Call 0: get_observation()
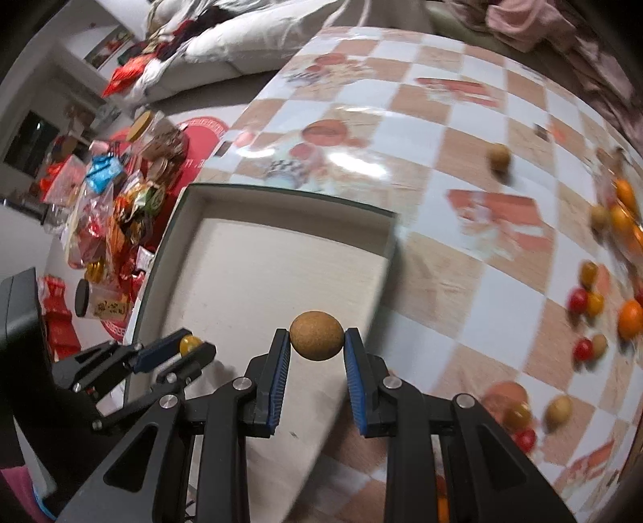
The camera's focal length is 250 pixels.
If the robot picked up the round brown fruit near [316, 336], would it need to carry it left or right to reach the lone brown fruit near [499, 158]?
right

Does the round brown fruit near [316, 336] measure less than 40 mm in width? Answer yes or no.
yes

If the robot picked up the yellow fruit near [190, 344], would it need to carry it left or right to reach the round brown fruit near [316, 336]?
right

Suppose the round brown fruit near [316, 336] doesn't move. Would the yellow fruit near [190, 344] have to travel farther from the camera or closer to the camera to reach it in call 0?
closer

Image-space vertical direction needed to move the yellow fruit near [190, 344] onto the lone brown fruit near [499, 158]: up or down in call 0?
up

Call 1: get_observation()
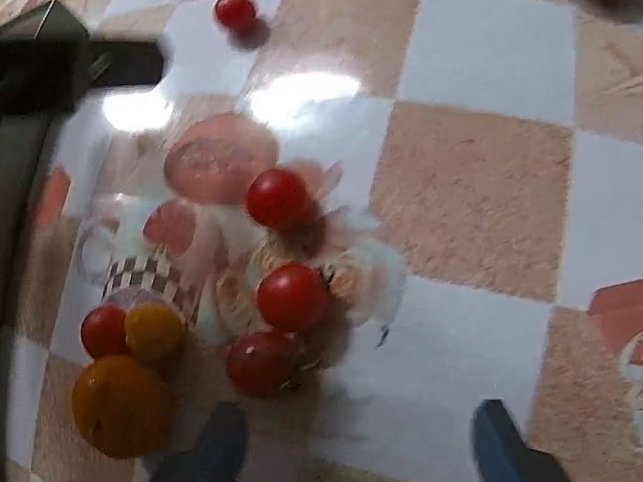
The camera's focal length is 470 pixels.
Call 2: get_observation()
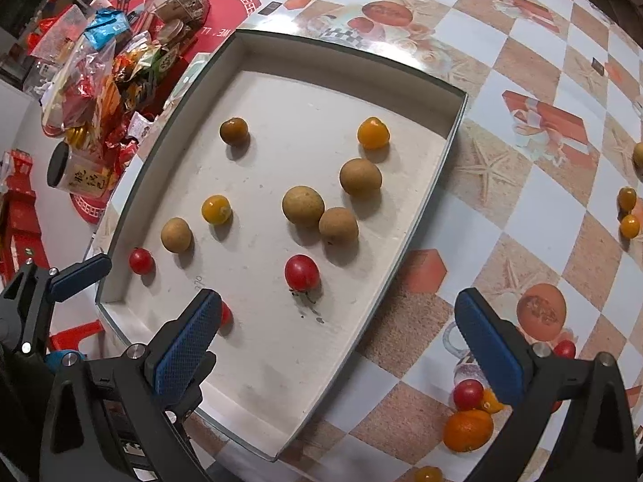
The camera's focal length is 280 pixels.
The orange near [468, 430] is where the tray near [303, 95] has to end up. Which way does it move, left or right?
right

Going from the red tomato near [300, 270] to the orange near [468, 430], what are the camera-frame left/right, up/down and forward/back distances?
107 mm right, then 105 mm down, then 43 mm back

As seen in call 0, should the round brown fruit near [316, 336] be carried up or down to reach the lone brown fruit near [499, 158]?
up

